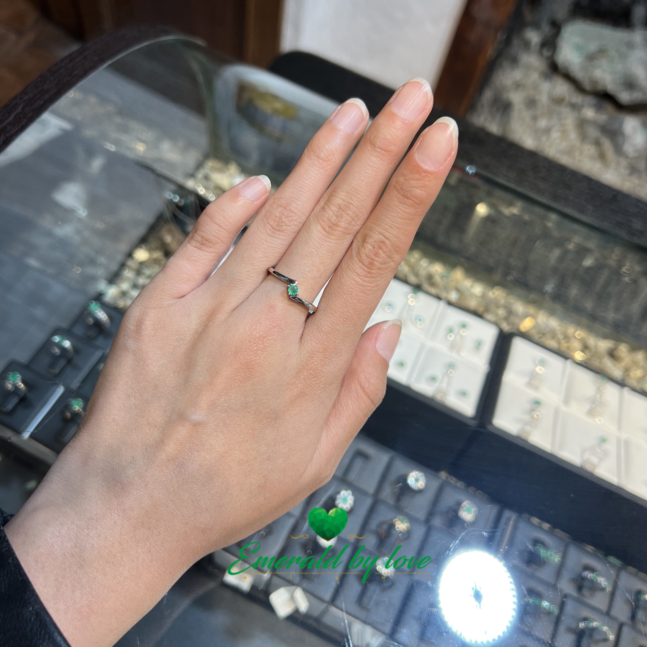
Give me the longest visible dimension of the silver ring @ (x=292, y=290). I need it in cm.
Answer: 1.9
Checking: how far is the silver ring @ (x=292, y=290) from my camera right now, in cm?
Answer: 21.0
